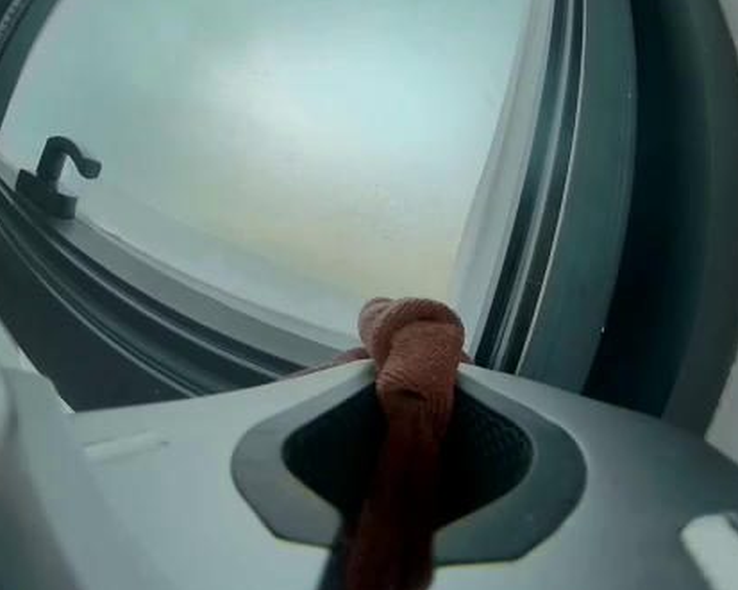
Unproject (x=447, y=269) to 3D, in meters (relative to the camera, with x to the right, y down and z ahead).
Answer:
(0.049, -0.015, 0.165)

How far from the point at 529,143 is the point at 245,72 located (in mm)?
205

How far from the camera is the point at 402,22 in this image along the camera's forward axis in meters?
0.137

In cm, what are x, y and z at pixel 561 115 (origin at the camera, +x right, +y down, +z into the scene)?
(8.4, -7.7, 8.2)

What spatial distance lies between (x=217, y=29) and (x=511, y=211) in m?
0.274

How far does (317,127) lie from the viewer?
0.158 metres

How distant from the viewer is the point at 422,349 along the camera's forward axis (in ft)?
0.296

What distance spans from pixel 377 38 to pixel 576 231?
0.625 ft

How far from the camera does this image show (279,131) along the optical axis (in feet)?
0.528

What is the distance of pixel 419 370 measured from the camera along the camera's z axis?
3.41 inches

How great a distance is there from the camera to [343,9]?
139mm

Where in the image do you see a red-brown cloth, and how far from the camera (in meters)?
[411, 362], 0.089 meters

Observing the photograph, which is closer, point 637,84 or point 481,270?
point 637,84

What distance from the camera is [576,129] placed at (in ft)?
0.223

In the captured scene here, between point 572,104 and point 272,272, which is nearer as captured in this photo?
point 572,104

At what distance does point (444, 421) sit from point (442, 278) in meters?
0.098

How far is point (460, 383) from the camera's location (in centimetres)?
8.6
